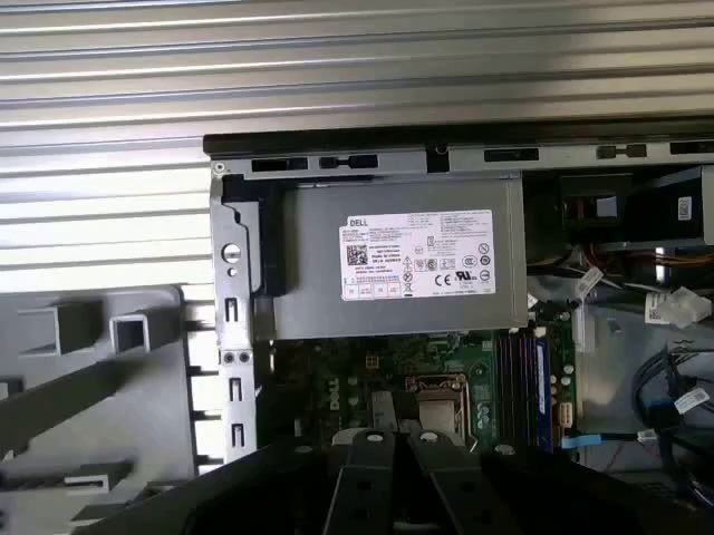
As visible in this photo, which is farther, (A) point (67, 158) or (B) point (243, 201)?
(A) point (67, 158)

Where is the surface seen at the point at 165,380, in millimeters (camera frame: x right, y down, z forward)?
(-165, 93, 376)

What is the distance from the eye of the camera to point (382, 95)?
370 mm

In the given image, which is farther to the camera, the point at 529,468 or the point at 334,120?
the point at 334,120

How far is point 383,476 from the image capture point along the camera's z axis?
0.092 meters

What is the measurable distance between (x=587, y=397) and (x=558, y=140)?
0.875 feet

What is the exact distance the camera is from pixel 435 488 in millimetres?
89

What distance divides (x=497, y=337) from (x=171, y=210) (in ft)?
0.971

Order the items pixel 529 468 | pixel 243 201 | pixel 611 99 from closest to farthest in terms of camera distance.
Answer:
1. pixel 529 468
2. pixel 243 201
3. pixel 611 99

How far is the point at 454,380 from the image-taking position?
1.202 feet

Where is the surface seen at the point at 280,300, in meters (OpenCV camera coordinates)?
(-0.039, 0.014, 0.223)

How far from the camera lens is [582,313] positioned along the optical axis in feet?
1.227

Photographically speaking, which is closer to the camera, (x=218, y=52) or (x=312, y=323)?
(x=312, y=323)

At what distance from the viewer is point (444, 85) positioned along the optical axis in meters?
0.369

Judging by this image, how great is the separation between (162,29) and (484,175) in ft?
1.037

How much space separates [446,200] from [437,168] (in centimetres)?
1.8

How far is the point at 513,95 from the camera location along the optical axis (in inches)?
14.50

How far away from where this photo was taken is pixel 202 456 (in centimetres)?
38.3

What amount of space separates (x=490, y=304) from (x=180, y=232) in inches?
10.71

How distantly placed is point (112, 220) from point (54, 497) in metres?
0.243

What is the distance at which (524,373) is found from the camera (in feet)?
1.175

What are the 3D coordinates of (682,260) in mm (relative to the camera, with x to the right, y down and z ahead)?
(276, -10, 371)

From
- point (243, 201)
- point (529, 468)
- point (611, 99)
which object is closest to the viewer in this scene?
point (529, 468)
